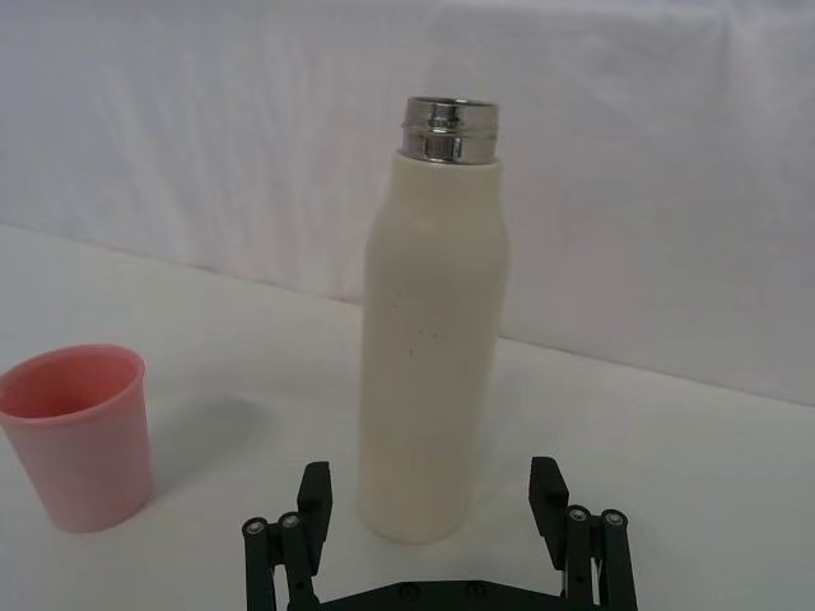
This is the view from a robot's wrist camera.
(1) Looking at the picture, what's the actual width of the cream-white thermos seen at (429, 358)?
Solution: approx. 0.064 m
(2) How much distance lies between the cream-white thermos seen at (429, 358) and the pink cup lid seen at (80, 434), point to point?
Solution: approx. 0.170 m
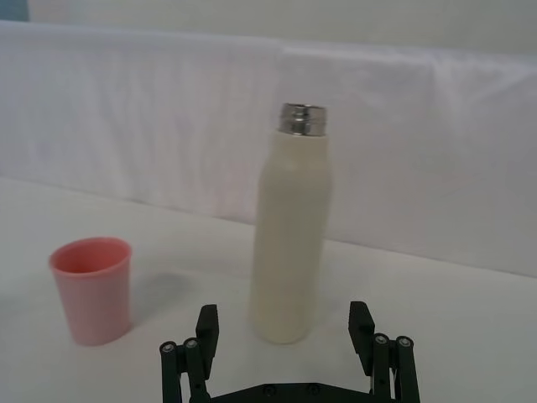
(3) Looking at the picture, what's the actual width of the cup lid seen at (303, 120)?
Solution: approx. 0.024 m
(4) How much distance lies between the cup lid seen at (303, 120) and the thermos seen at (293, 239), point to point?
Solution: approx. 0.100 m
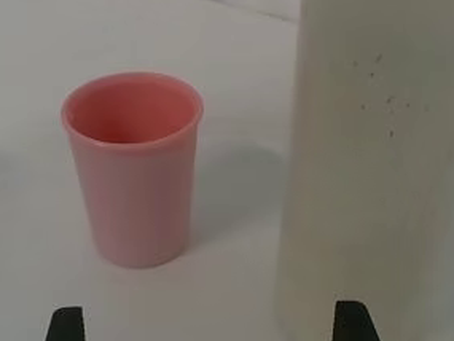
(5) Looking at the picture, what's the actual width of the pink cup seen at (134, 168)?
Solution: approx. 0.056 m
